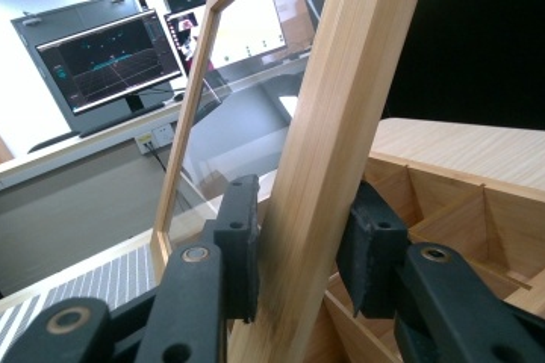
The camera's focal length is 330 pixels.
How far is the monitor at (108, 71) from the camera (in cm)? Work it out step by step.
True size: about 65.6 cm
Edges: (58, 87), (175, 50)
Size in the image = sqrt((175 - 58)^2 + (87 - 50)^2) = 123 px
Distance from the camera = focal length * true size / size in the image = 330 * 65.6 / 123 = 176.0 cm
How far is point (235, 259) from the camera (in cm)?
7.6
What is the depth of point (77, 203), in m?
1.491
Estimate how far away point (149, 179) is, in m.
1.571
